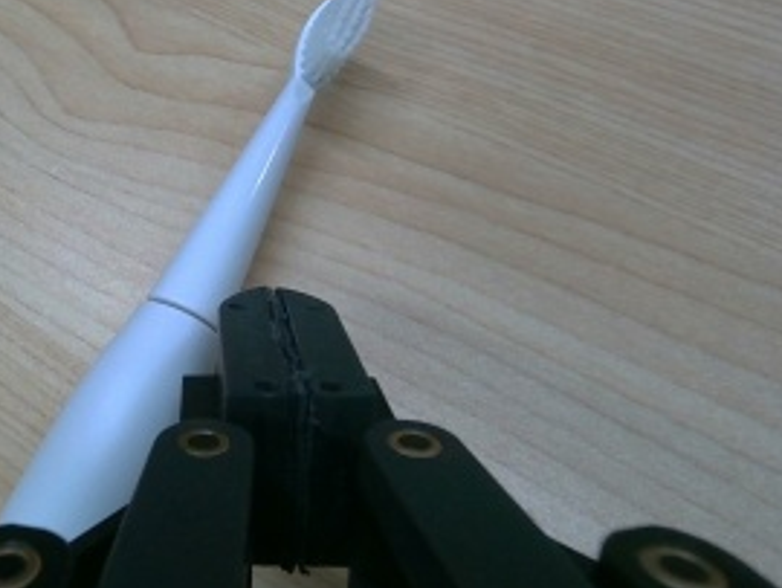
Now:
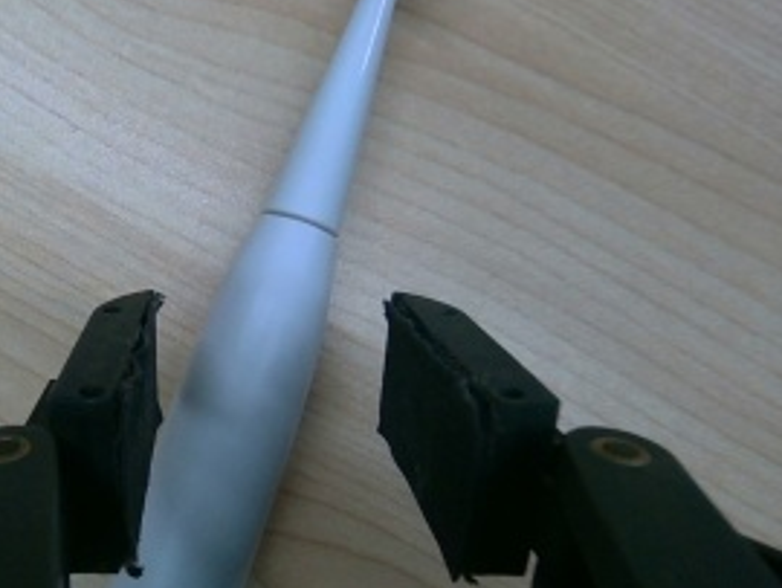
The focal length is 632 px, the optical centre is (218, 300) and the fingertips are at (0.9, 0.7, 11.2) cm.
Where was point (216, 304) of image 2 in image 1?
[77, 391]
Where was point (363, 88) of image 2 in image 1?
[261, 191]
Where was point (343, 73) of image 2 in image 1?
[240, 178]
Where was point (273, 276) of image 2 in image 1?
[136, 360]
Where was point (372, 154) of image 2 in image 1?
[276, 257]
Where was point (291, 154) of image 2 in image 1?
[180, 251]
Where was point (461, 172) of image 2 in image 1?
[374, 274]
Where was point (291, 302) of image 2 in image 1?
[147, 386]
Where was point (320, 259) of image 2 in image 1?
[189, 346]
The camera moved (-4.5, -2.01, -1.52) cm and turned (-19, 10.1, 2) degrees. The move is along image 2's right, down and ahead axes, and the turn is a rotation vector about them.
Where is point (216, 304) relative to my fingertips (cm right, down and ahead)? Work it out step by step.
In image 1: (77, 391)
Lens distortion: small
Corrected for the turn = (77, 391) rotated by (19, -10.1, -2) degrees = (-49, 185)
Disparity in x = -49 - 216 = -265 px
Pixels from centre = -49 - 218 = -267 px
Depth = (focal length * move right - pixels from centre * move ahead) / disparity = (632 * (-4.5) - (-267) * (-1.52)) / (-265) = (-2844 - 405.84) / (-265) = -3249.84 / (-265) = 12.3 cm
Right of the camera = (x - centre x) * depth / focal length = (216 - 218) * 12.3 / 632 = 0.0 cm
Down from the camera = (y - centre y) * depth / focal length = (304 - 300) * 12.3 / 632 = 0.1 cm
From the fingertips = (right, down, depth) - fingertips = (0.0, 0.1, 12.3) - (0.9, 0.7, 11.2) = (-0.9, -0.6, 1.1) cm
Is that point where the fingertips would close? maybe
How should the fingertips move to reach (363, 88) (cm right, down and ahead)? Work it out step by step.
In image 1: (261, 191)
Lens distortion: small
Corrected for the turn = (261, 191) rotated by (19, -10.1, -2) degrees = (138, -48)
Disparity in x = 138 - 363 = -225 px
Pixels from centre = 138 - 218 = -80 px
Depth = (focal length * move right - pixels from centre * move ahead) / disparity = (632 * (-4.5) - (-80) * (-1.52)) / (-225) = (-2844 - 121.6) / (-225) = -2965.6 / (-225) = 13.2 cm
Right of the camera = (x - centre x) * depth / focal length = (363 - 218) * 13.2 / 632 = 3.0 cm
Down from the camera = (y - centre y) * depth / focal length = (88 - 300) * 13.2 / 632 = -4.4 cm
From the fingertips = (right, down, depth) - fingertips = (3.0, -4.4, 13.2) - (0.9, 0.7, 11.2) = (2.1, -5.1, 2.0) cm
Is that point where the fingertips would close? no
